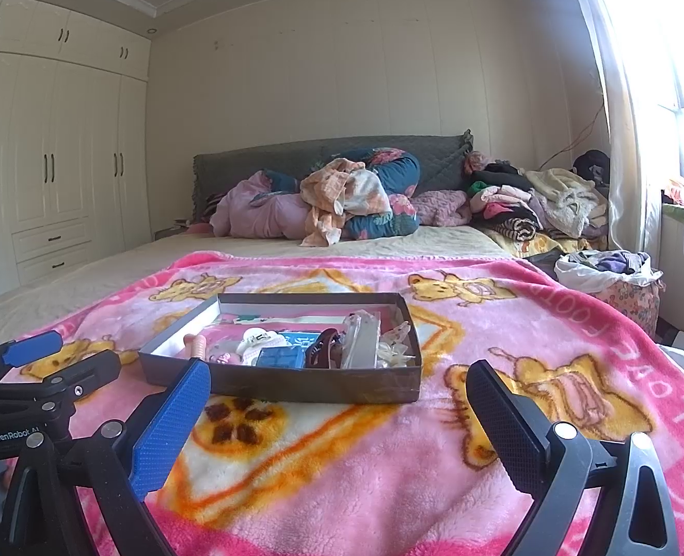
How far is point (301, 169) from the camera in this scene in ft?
7.15

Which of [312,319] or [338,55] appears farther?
[338,55]

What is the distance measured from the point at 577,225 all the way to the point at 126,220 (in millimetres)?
3438

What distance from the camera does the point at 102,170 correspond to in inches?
81.03

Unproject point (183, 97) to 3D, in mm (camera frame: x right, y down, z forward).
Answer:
(-1493, -1701, 2369)

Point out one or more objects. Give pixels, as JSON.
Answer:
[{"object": "white wardrobe", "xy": [45, 183]}]

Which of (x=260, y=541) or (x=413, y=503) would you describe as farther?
(x=413, y=503)

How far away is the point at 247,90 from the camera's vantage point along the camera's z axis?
2.29 m

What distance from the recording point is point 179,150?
8.224 feet

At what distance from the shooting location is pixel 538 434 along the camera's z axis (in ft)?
0.22

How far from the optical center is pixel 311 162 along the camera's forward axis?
218.3 centimetres

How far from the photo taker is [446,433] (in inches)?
8.87

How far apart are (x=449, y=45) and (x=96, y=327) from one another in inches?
110.56

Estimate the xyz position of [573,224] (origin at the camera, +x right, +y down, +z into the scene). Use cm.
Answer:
(122.9, -28.0, 133.4)

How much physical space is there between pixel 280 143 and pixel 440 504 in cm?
259.6

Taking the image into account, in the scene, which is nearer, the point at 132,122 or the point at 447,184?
the point at 447,184

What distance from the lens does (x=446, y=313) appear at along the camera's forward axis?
0.48m

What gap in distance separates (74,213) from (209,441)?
2646 mm
